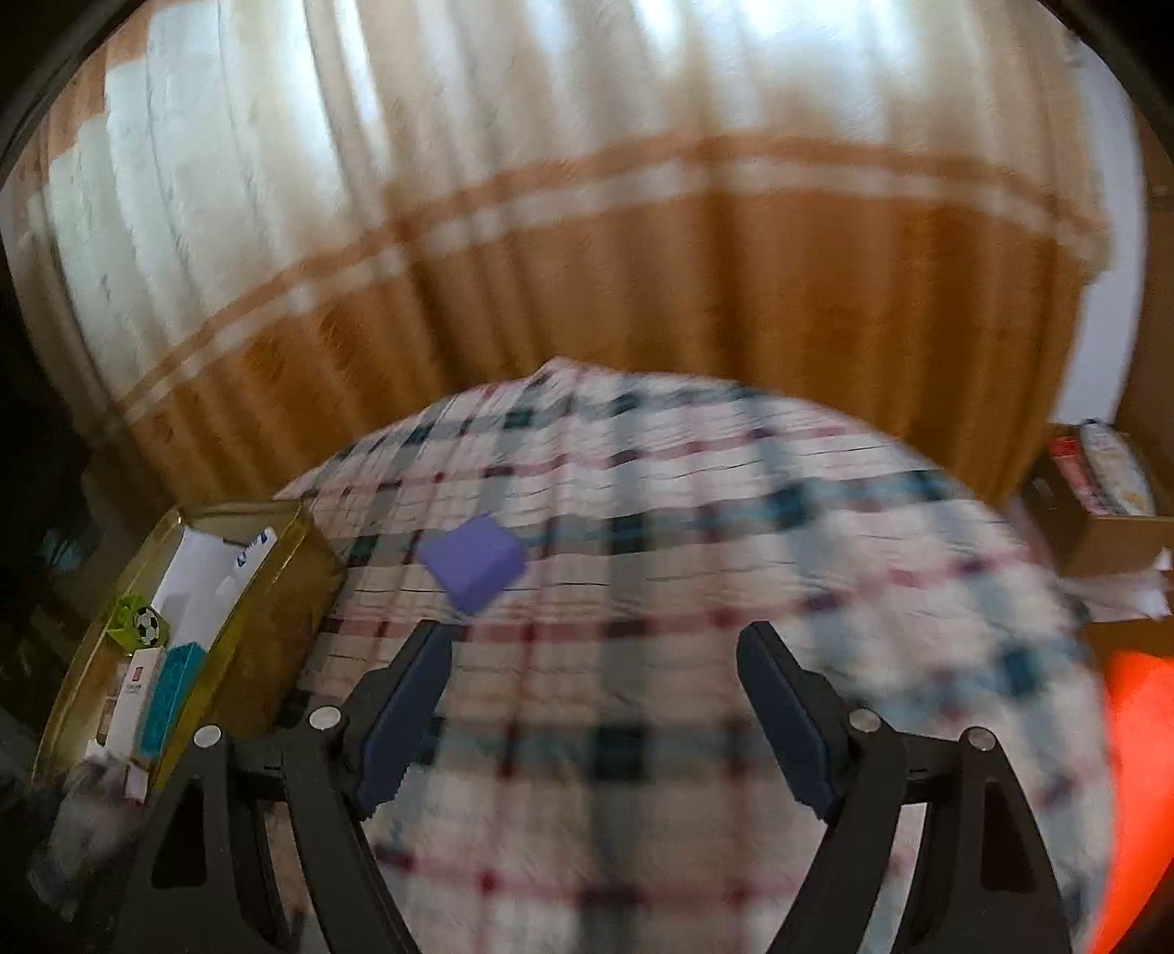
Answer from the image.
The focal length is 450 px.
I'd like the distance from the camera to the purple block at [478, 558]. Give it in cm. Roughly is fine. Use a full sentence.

Along the camera's viewing axis, the purple block at [478, 558] is 20 centimeters out.

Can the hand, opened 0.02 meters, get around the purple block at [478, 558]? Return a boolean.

false

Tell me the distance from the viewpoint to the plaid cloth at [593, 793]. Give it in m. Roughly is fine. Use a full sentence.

Seen from the camera, the plaid cloth at [593, 793] lies at a depth of 0.13 meters.

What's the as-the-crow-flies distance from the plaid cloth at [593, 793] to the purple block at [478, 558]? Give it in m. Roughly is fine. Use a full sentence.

The Euclidean distance from the plaid cloth at [593, 793] to the purple block at [478, 558] measures 0.12 meters.

